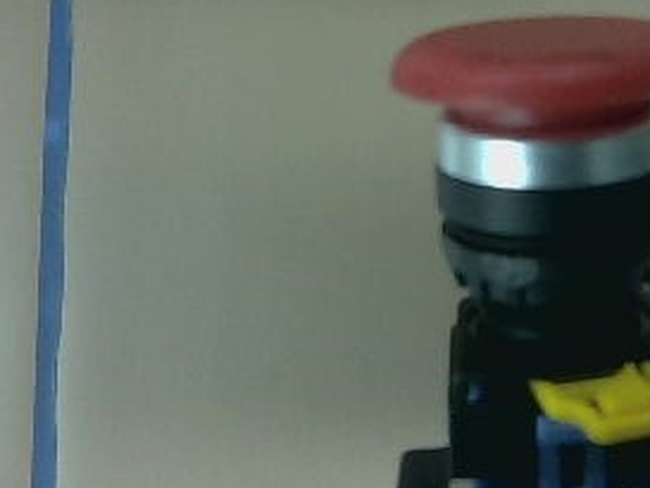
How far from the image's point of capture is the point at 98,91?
0.45 metres

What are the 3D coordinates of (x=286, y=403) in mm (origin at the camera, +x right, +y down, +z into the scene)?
(-14, 61, 444)

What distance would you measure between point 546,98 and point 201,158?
320 mm

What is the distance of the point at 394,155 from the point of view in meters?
0.43

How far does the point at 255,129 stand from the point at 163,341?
91mm

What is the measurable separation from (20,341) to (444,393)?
0.17 m

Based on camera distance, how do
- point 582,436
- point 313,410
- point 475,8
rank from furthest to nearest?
point 313,410
point 475,8
point 582,436

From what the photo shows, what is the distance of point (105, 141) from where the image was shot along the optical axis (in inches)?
17.63

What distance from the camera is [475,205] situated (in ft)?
0.46

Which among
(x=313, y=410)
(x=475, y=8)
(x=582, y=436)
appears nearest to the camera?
(x=582, y=436)

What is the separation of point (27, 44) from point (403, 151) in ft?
0.51

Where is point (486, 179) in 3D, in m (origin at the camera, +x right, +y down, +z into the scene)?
(0.020, -0.008, 0.137)

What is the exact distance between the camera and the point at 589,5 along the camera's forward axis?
40.5cm

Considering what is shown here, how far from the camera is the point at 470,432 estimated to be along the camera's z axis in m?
0.14

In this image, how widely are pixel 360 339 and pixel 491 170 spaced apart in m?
0.30

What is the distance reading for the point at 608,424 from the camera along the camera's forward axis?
0.14m

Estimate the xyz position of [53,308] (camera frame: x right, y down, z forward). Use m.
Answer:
(-0.106, 0.024, 0.459)

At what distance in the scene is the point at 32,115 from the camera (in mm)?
453

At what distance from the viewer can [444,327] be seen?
1.407 ft

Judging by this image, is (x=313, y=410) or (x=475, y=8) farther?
(x=313, y=410)

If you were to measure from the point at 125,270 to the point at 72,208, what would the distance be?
0.03 meters

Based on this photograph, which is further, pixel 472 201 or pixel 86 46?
pixel 86 46
